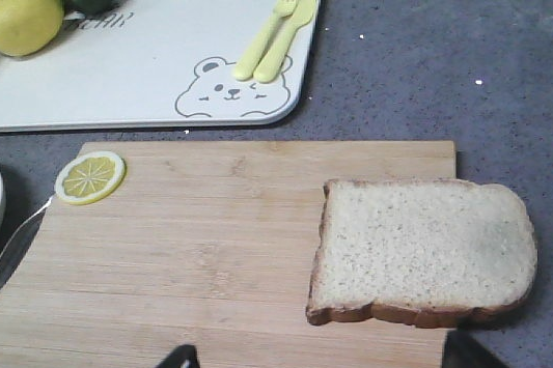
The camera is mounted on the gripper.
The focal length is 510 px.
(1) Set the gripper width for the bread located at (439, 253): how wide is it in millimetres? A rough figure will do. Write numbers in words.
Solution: One hundred thirty-seven millimetres.
